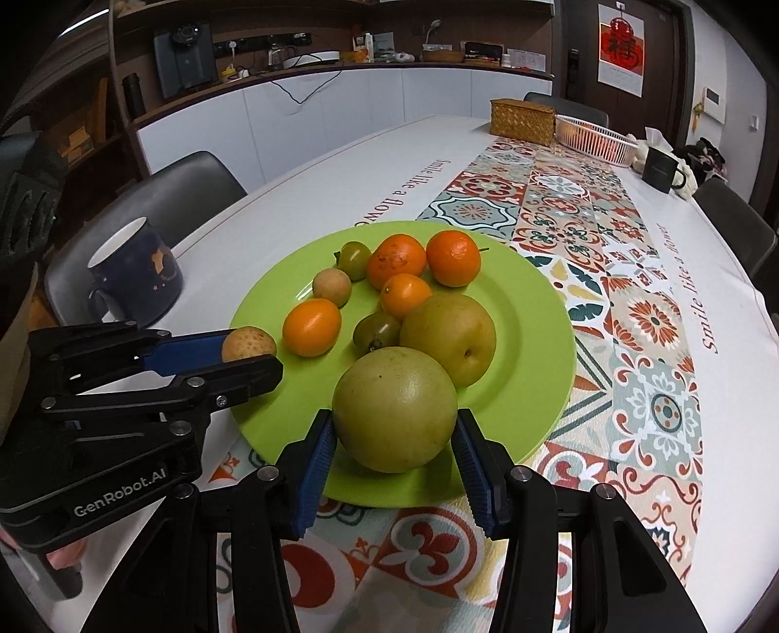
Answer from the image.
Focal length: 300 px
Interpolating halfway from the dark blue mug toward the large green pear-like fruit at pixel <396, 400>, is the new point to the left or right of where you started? right
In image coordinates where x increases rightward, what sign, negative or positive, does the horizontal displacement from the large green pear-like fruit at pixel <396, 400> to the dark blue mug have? negative
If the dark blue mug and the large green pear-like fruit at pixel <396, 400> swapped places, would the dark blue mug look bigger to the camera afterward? yes
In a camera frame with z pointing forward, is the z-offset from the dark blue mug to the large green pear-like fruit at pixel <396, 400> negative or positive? negative
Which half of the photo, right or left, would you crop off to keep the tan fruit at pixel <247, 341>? right
